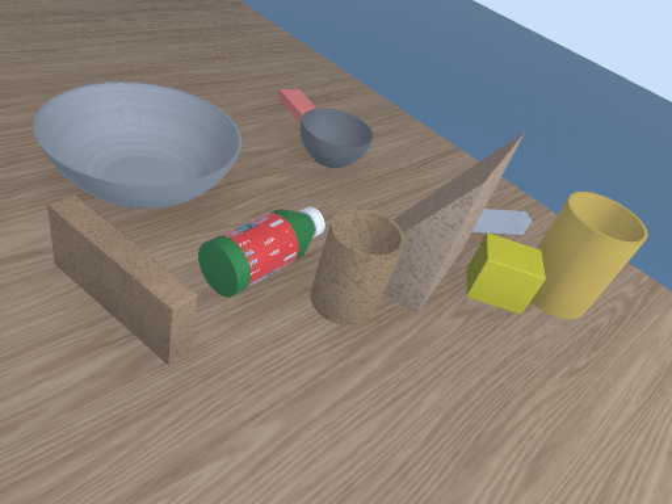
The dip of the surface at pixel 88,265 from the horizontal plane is 90 degrees.
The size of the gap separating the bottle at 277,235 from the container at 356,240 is 2.1 cm.
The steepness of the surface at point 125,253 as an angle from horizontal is 0 degrees.
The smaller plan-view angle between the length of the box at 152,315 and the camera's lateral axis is 37 degrees.
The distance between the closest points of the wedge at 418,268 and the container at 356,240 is 0.5 cm.
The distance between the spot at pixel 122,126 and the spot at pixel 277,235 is 24.7 cm.
